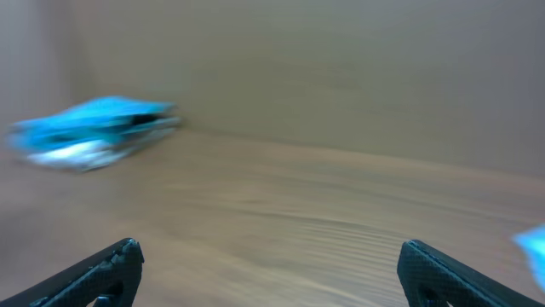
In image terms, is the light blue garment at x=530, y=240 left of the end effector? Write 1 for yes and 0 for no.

0

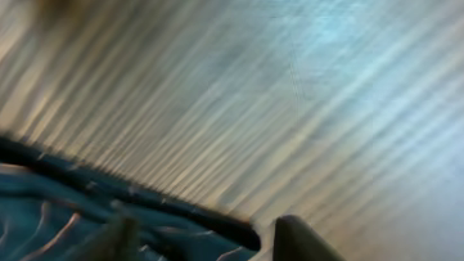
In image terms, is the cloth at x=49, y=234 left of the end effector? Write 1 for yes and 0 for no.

1

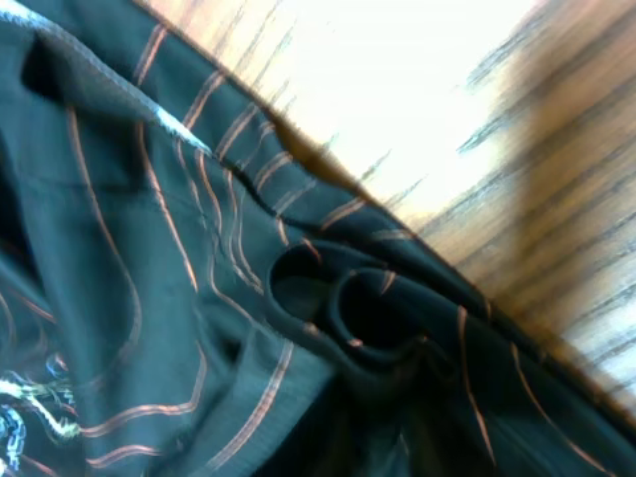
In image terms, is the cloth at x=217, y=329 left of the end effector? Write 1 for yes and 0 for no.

1

